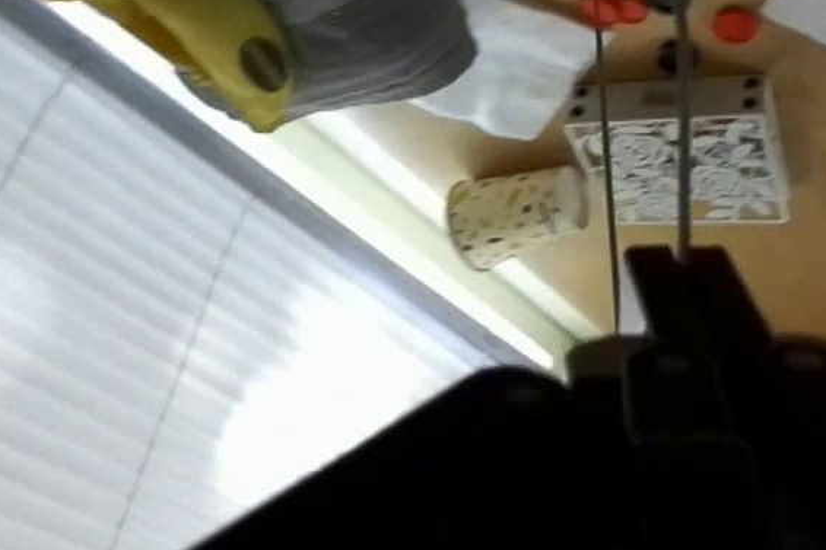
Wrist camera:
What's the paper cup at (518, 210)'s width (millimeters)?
67 millimeters wide.

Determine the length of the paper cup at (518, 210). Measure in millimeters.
Estimated 122 millimeters.

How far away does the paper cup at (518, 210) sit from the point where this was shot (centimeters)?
I'd estimate 91.5 centimeters.

